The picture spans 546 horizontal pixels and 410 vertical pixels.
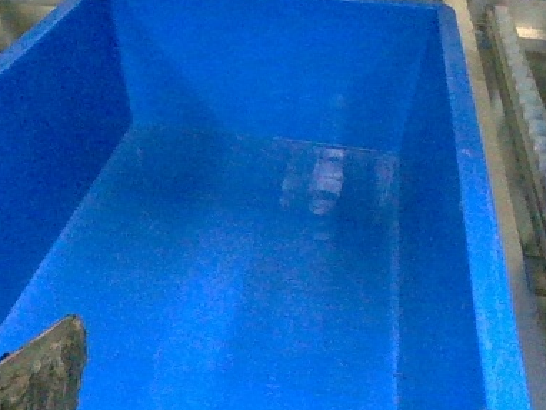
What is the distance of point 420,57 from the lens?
0.603 m

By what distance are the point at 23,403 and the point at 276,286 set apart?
0.421 m

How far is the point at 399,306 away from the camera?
1.560 feet

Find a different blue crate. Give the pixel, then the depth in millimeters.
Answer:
(483, 296), 274 millimeters

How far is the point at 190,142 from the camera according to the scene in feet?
2.181

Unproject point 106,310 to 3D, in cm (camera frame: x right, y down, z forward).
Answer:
(-13.6, 8.7, 46.4)

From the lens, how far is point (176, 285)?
0.492 m

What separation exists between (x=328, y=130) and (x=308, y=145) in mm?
28

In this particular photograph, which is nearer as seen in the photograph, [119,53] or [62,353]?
[62,353]

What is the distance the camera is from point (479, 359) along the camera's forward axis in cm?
24.7

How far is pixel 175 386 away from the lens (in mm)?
413

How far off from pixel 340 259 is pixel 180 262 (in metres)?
0.146

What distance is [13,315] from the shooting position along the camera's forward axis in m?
0.452

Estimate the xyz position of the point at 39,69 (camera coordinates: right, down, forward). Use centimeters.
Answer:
(-19.7, -11.4, 47.9)

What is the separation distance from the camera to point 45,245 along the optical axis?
504 mm

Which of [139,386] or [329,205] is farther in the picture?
[329,205]

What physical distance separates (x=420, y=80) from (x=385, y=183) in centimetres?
11.2

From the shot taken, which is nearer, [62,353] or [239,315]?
[62,353]
